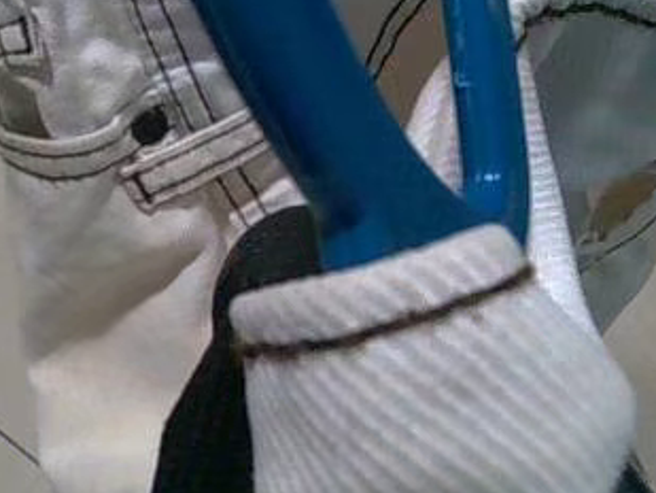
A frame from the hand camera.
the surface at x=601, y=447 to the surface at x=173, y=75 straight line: 11.0 centimetres.
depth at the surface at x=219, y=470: 6.5 centimetres.
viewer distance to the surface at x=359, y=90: 6.0 centimetres.
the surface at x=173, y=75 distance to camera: 15.2 centimetres.
